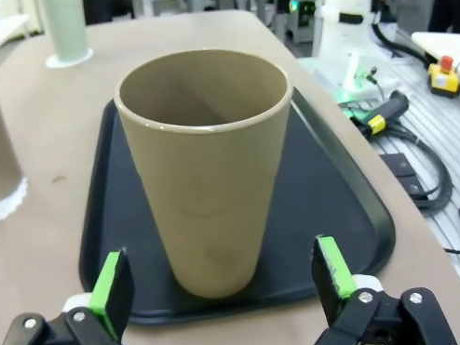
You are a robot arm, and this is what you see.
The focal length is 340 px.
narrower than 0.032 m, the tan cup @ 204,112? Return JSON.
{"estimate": false}
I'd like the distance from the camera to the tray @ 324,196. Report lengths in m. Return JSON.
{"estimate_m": 0.298}
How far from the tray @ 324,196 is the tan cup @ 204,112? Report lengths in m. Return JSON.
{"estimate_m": 0.162}
